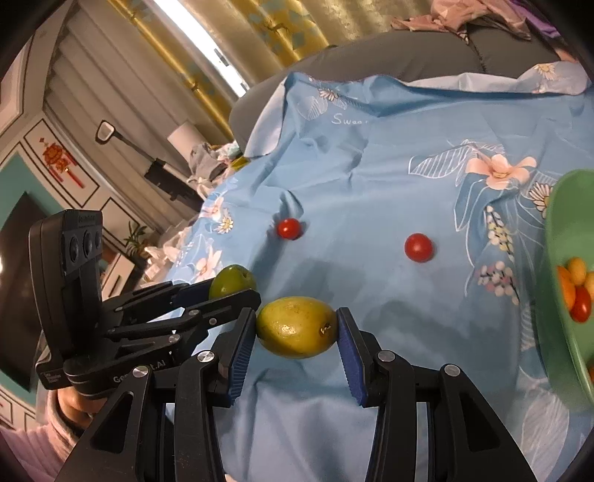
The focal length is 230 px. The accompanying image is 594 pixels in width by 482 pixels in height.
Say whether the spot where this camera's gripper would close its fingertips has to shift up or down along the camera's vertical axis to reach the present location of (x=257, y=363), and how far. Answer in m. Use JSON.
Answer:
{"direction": "down", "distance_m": 0.066}

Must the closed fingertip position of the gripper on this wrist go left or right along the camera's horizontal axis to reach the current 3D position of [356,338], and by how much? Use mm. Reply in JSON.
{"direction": "right", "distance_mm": 24}

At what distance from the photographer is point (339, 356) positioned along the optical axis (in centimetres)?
18.9

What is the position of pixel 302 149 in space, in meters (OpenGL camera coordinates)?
(0.014, 0.242, -0.491)

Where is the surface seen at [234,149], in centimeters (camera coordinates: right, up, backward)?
(-21.2, 36.4, -71.7)

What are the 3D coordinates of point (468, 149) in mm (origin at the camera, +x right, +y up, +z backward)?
(213, 129, -200)

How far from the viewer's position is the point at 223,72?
79.4cm

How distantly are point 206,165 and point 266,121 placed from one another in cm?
28.0

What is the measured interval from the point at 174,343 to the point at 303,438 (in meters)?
0.117

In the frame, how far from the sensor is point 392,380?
0.062 m

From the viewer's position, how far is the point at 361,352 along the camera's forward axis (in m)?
0.079

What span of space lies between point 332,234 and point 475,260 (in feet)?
0.581

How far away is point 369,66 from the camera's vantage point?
14.74 inches

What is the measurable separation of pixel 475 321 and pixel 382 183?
210 mm

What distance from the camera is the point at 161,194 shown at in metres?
1.725

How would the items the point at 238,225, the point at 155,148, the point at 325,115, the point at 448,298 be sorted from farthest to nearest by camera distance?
the point at 155,148 > the point at 325,115 > the point at 238,225 > the point at 448,298

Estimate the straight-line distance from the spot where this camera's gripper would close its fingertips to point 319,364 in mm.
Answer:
94

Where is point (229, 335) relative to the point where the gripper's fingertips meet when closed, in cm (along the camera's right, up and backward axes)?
(-3.0, 0.1, 3.6)

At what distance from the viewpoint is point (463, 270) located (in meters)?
0.170

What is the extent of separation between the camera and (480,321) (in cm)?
12.2

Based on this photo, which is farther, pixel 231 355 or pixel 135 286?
pixel 135 286

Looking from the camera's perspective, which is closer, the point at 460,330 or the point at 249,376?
the point at 460,330

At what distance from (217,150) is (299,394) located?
2.713ft

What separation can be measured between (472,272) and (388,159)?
0.672 ft

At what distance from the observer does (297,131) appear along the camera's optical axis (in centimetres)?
49.7

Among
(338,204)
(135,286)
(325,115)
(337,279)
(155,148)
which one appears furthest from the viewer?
(135,286)

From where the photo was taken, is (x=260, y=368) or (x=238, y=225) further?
(x=238, y=225)
